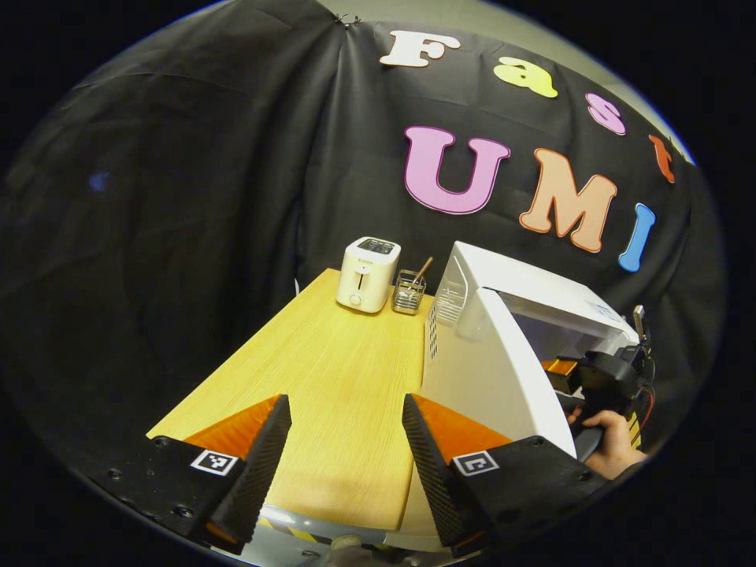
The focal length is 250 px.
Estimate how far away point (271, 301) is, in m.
0.887
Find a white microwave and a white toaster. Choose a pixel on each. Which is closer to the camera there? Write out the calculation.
White microwave: at (523, 291), depth ≈ 29.2 cm
White toaster: at (367, 274), depth ≈ 57.8 cm
Compare the depths: 29.2 < 57.8
Closer to the camera: white microwave
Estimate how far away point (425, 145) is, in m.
0.633
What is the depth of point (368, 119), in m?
0.644
